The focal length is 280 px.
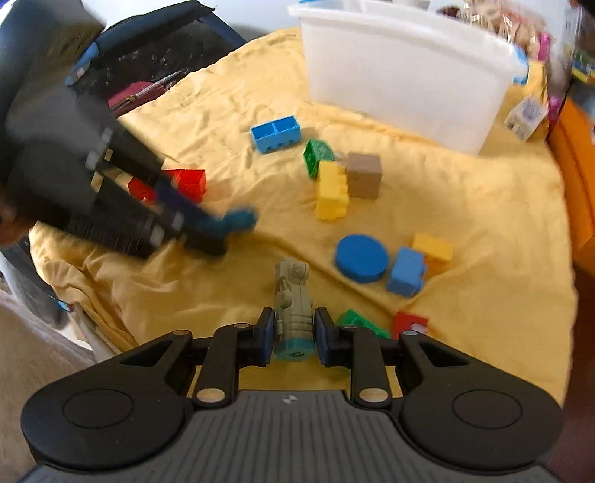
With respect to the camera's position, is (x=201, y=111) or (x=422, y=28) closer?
(x=422, y=28)

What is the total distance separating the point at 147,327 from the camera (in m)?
0.15

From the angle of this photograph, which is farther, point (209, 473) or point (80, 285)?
point (80, 285)

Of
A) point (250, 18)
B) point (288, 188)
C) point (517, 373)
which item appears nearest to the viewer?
point (517, 373)

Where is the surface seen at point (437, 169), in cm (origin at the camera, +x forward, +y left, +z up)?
(24.6, -14.2, 8.3)

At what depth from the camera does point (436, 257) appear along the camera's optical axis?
18.3 cm

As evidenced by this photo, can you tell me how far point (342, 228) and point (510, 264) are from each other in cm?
15.0

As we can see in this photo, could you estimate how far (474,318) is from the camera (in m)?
0.16

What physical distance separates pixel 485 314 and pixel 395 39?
0.858ft

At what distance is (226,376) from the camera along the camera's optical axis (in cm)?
6.5

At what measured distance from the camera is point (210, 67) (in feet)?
1.35

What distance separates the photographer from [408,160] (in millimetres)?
253

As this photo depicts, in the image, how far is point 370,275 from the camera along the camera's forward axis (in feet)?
0.60

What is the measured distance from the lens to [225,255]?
0.21 meters

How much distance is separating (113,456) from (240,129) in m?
0.32

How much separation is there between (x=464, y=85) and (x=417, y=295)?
0.698ft

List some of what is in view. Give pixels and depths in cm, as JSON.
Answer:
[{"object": "grey-green toy", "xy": [292, 305], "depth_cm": 13.7}]

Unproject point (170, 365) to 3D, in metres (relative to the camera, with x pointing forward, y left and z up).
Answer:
(0.067, 0.035, -0.031)
